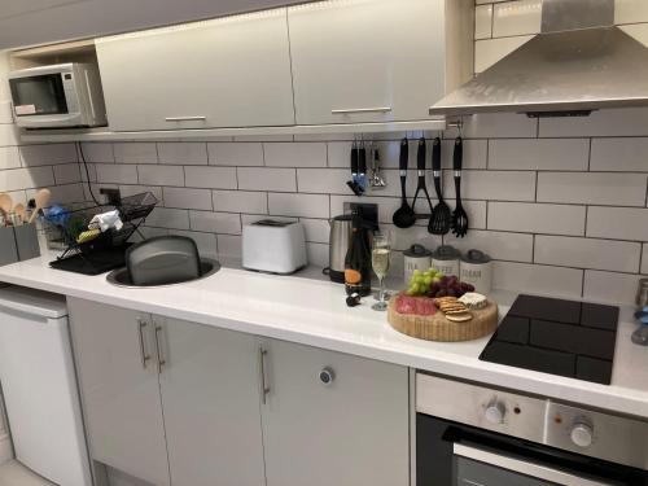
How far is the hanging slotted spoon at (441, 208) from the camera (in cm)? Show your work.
Edge pixels: (439, 137), (433, 235)
Actual size parallel to the image plane: about 33.8 cm
Size in pixels = sqrt((439 - 433)^2 + (235 - 137)^2) = 98 px
Focal length: about 560 px
Distance from the camera = focal length * actual size / size in pixels = 560 * 33.8 / 98 = 193.1 cm
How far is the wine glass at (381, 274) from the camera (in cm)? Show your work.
Edge pixels: (381, 233), (379, 310)
Actual size parallel to the image plane: about 24.6 cm
Size in pixels = sqrt((381 - 379)^2 + (310 - 233)^2) = 77 px
Distance from the camera = focal length * actual size / size in pixels = 560 * 24.6 / 77 = 178.9 cm
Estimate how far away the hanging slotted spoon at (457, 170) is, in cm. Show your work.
Edge pixels: (460, 136), (460, 237)
Actual size parallel to the image plane: about 34.0 cm
Size in pixels = 237 - 136 = 101 px
Distance from the camera = focal length * actual size / size in pixels = 560 * 34.0 / 101 = 188.5 cm
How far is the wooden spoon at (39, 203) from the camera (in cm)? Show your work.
Edge pixels: (44, 188), (33, 222)
Actual size parallel to the image plane: about 16.3 cm
Size in pixels = sqrt((44 - 33)^2 + (222 - 188)^2) = 36 px
Distance from the camera = focal length * actual size / size in pixels = 560 * 16.3 / 36 = 253.6 cm
